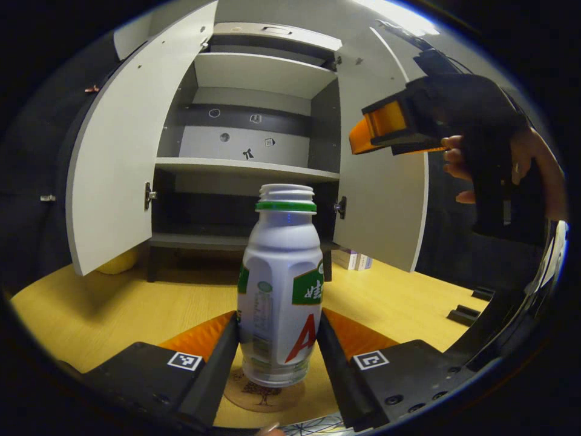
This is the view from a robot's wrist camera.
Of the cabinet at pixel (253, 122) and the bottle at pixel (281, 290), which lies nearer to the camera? bottle
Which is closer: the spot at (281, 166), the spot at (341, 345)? spot at (341, 345)
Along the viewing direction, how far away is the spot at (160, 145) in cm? 38.8
